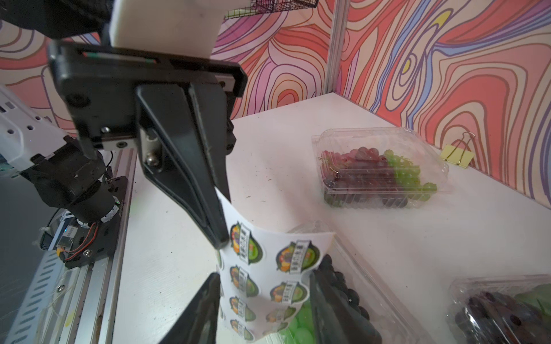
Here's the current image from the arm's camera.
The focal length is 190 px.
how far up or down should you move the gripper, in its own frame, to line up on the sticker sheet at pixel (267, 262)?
Up 1.5 cm.
